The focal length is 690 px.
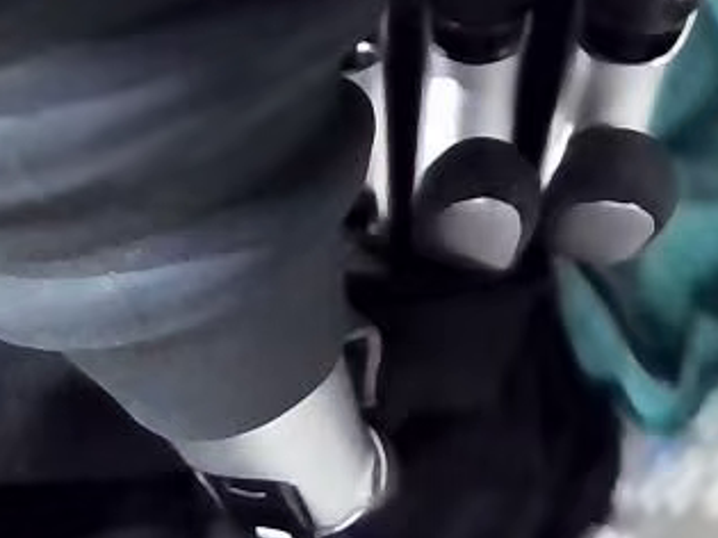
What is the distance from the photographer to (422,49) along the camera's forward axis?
0.098m

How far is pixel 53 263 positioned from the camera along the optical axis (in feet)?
0.202

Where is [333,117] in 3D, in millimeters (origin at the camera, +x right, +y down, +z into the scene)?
(-2, -14, 67)

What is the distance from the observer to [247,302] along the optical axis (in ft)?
0.226

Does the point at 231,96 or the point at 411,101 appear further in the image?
the point at 411,101

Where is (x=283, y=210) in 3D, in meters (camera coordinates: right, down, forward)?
(-0.007, -0.006, 0.066)

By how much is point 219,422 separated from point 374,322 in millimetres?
42

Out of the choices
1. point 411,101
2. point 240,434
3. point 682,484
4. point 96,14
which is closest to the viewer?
point 96,14

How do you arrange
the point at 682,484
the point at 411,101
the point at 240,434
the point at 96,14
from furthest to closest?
1. the point at 682,484
2. the point at 411,101
3. the point at 240,434
4. the point at 96,14

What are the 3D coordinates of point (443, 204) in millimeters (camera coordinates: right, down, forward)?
(12, -10, 105)

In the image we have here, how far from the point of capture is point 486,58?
0.097 meters

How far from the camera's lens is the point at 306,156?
0.215ft

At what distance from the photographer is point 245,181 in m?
0.062

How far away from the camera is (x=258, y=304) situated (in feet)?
0.229

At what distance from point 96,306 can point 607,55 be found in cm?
7.5

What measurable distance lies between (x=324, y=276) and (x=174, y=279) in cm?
1.8

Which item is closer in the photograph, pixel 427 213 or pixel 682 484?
pixel 427 213

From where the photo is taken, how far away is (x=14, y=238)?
0.059 meters

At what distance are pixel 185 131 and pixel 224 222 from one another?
1.1cm

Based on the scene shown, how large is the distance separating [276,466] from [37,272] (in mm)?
43

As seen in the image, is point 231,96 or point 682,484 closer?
point 231,96

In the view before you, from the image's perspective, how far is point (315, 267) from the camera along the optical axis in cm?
7.3

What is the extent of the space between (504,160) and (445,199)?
0.034 feet
